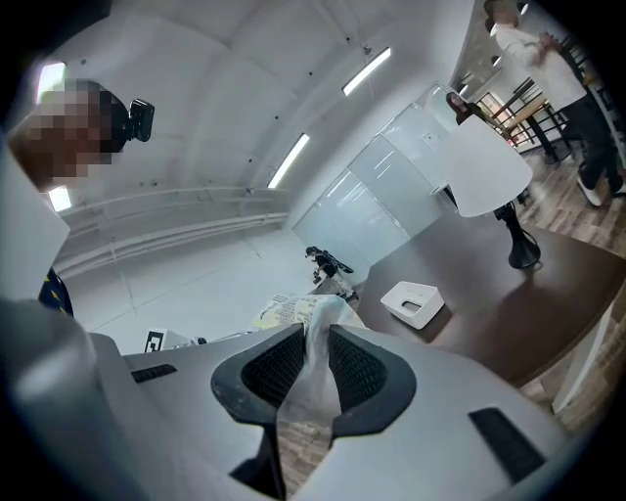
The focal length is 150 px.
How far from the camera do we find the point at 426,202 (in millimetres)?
2502

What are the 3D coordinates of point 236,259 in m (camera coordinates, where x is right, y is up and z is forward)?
(-1.570, -0.163, 2.737)

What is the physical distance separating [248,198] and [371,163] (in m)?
2.873

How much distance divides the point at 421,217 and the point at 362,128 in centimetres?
231.2

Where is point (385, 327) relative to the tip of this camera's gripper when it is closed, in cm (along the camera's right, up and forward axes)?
(26.6, -22.4, 36.9)

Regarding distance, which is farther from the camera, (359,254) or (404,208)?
(359,254)

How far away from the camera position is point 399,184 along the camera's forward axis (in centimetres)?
265.6

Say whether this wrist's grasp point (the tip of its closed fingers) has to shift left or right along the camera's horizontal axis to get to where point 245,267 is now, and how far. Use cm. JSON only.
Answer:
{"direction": "left", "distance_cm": 137.8}

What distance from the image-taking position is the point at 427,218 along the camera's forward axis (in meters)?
2.583

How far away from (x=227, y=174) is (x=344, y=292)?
12.600ft

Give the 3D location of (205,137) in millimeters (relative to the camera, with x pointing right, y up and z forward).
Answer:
(-1726, 1810, 1666)

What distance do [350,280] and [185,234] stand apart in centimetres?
365.6

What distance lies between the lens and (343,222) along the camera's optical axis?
3.432m

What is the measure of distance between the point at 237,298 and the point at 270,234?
1887 millimetres

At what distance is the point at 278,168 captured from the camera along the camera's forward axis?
240.5cm

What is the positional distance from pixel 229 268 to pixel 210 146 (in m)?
2.200

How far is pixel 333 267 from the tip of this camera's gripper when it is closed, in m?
3.458

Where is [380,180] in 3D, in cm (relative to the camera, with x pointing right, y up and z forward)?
(138.1, 151.2, 281.0)

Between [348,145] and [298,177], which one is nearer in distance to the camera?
[348,145]

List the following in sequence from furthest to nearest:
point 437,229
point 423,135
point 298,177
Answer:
point 298,177
point 423,135
point 437,229

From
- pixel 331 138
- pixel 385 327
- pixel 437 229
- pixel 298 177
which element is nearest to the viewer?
pixel 385 327

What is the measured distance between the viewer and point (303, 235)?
4032 mm

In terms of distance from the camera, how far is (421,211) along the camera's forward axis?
2.609 metres

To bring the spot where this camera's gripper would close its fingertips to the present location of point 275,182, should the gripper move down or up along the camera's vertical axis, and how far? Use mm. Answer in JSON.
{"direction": "up", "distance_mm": 1382}

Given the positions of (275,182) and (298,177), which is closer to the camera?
(275,182)

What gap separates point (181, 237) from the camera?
1787 millimetres

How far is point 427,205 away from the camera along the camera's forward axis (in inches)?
99.00
